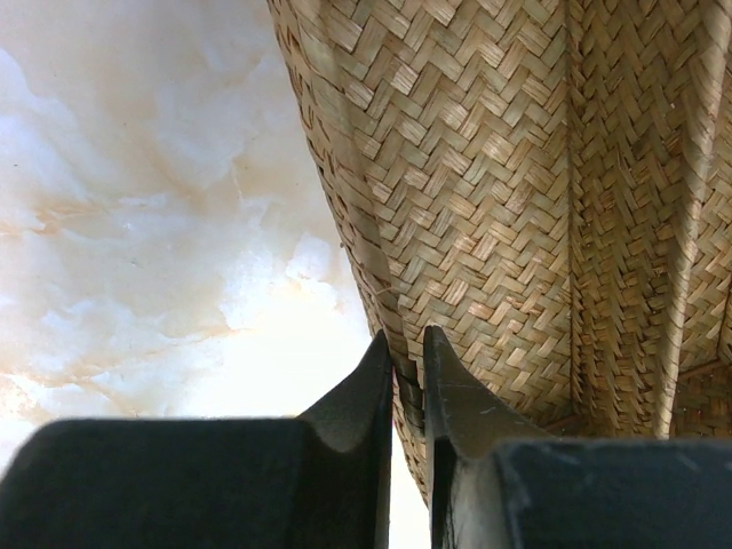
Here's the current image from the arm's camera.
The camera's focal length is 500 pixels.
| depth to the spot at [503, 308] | 0.193 metres. |
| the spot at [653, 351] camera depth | 0.149 metres. |
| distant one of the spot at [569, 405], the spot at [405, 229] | The spot at [569, 405]. |
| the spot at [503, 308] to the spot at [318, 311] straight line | 0.073 metres. |
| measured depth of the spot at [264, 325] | 0.180 metres. |
